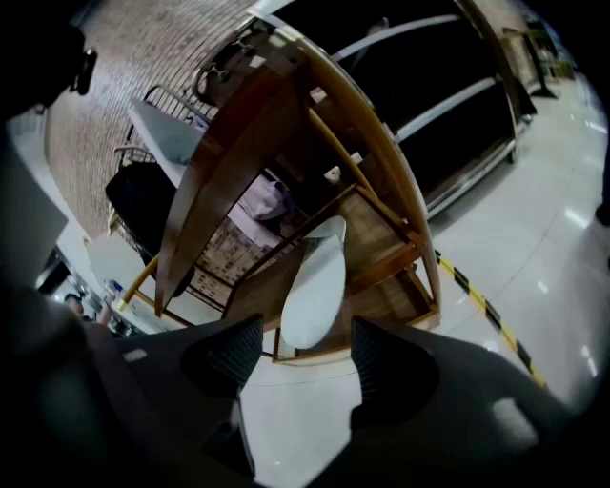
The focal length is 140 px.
<question>is the spot at (245, 249) closer than 74 cm to the camera</question>
<answer>no</answer>
<question>Please determine how far apart the spot at (263, 239) and the spot at (242, 357) are.</question>
<answer>60.6 cm</answer>
<question>the depth at the spot at (399, 180)?</question>
<answer>13.3 cm</answer>
<question>At what distance from the camera does the spot at (242, 357) appear?</question>
<answer>6.4 cm</answer>
<question>I want to know how far the spot at (233, 260) is from the camera.</question>
<answer>113.9 cm</answer>
<question>Tell me by how much the spot at (240, 272) is farther from the camera than the spot at (251, 292).</question>
<answer>74.4 cm</answer>
<question>Along the viewing direction, how far away is the spot at (263, 239)?</question>
<answer>64.4 cm</answer>
